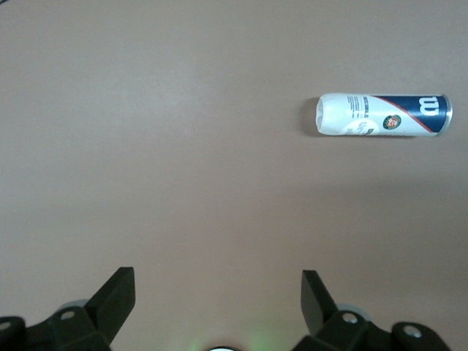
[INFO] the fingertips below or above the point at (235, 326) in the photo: Above
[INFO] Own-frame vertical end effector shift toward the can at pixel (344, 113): Up
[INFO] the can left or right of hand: Right
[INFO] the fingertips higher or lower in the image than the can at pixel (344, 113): Lower
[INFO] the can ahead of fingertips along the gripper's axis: 33.7 cm
